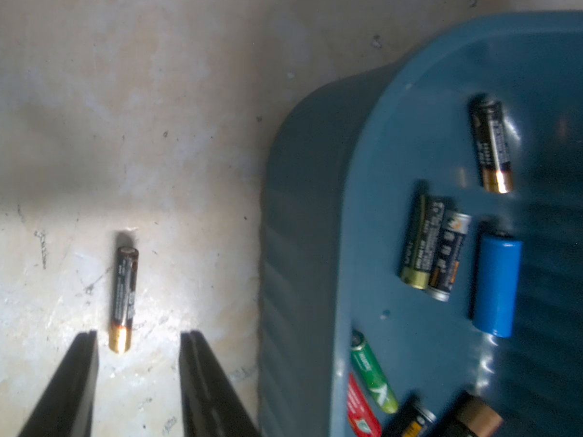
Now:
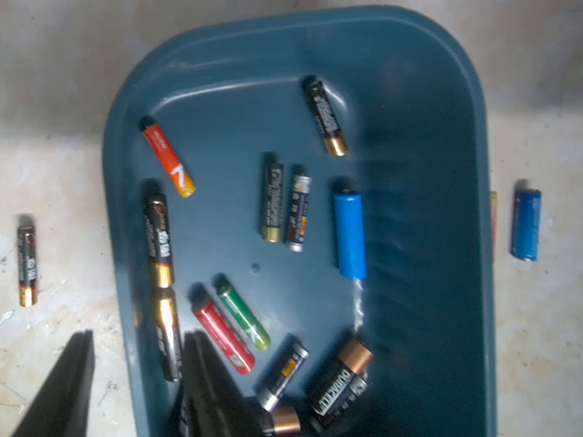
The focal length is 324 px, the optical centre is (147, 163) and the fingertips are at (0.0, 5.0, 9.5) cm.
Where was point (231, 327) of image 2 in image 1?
[358, 384]
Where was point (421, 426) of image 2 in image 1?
out of view
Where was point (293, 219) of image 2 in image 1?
[443, 263]
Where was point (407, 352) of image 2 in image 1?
[546, 422]
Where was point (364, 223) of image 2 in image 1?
[519, 274]
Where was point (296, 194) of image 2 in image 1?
[450, 234]
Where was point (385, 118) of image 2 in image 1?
[568, 155]
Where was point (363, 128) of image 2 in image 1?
[534, 163]
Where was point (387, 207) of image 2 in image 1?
[546, 257]
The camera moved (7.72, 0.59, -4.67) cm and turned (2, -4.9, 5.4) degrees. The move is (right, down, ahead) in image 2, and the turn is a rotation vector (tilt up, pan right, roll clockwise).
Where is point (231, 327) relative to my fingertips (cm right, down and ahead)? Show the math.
Same point in image 1: (358, 384)
Lens distortion: small
With the camera's turn undone = (358, 384) rotated by (-2, 4.9, -5.4) degrees = (429, 392)
Disparity in x = 429 - 231 = 198 px
Pixels from centre = 429 - 147 = 282 px
Depth = (focal length · move right - pixels from centre · move ahead) / disparity = (324 · 7.72 - 282 · (-4.67)) / 198 = (2501.28 - (-1316.94)) / 198 = 3818.22 / 198 = 19.3 cm
Right of the camera ≈ 5.1 cm
Down from the camera ≈ 9.1 cm
From the fingertips = (right, down, depth) - fingertips = (5.1, 9.1, 19.3) - (0.0, 5.0, 9.5) = (5.1, 4.1, 9.8) cm
Between the fingers? no
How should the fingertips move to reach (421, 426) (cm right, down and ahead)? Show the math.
Same point in image 1: out of view, so can't triangulate
Estimated depth ≈ 18.0 cm
Right of the camera ≈ 15.4 cm
Down from the camera ≈ 13.7 cm
From the fingertips = (right, down, depth) - fingertips = (15.4, 13.7, 18.0) - (0.0, 5.0, 9.5) = (15.4, 8.7, 8.5) cm
Between the fingers? no
